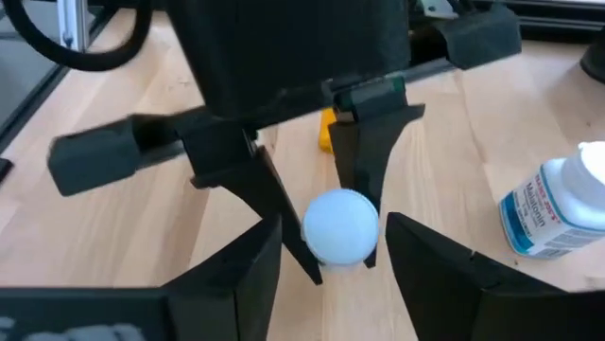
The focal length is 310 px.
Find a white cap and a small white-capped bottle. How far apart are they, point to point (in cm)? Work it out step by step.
White cap: pixel (341, 230), depth ~ 10.2 cm
Small white-capped bottle: pixel (553, 208), depth ~ 19.2 cm
Gap across the image ~ 14.5 cm
Depth gap = 19.2 - 10.2 = 9.0 cm
Straight-line distance = sqrt(gap across the image**2 + depth gap**2) = sqrt(14.5**2 + 9.0**2) = 17.1 cm
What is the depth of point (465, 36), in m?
0.113
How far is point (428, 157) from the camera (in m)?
0.277
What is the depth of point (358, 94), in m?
0.127
